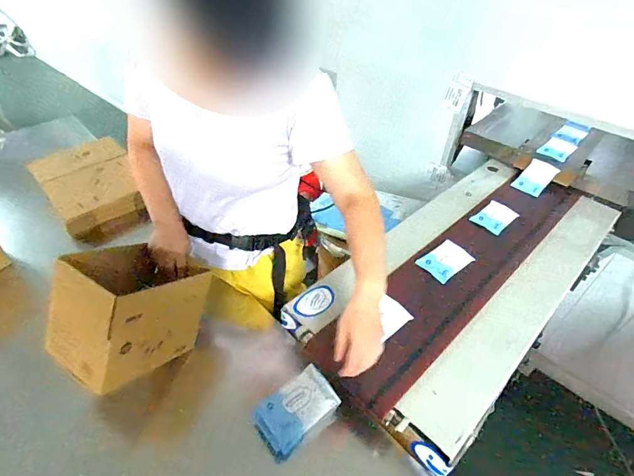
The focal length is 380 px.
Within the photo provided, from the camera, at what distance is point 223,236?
813 mm

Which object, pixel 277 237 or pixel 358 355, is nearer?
pixel 358 355

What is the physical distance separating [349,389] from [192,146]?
61.0cm

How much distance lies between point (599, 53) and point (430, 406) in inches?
64.54

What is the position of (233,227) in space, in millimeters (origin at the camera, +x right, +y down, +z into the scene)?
(-180, -24, 805)

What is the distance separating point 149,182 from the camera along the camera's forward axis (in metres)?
0.849

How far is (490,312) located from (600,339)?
1065 mm

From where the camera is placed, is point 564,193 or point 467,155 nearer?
point 564,193

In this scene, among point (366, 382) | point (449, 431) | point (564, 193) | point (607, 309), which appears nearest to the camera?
point (449, 431)

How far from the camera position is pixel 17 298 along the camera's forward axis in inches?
42.29

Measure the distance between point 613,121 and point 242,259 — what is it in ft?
5.200

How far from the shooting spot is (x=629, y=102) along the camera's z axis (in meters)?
1.438

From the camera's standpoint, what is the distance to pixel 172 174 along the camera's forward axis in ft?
2.626

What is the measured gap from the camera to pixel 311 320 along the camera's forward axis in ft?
2.651

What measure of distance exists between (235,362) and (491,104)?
218.4 centimetres

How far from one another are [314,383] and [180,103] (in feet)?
1.962

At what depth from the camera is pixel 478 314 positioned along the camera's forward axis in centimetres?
84.4

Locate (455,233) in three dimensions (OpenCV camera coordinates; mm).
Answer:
(394, -13, 1068)

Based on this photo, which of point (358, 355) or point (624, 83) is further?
point (624, 83)

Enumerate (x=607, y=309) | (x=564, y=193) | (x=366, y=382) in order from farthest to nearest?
(x=607, y=309) > (x=564, y=193) > (x=366, y=382)

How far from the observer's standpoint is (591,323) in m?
1.561

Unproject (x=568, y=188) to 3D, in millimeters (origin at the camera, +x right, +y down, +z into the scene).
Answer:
(901, -177, 1346)

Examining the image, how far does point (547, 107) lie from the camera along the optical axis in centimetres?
172.9
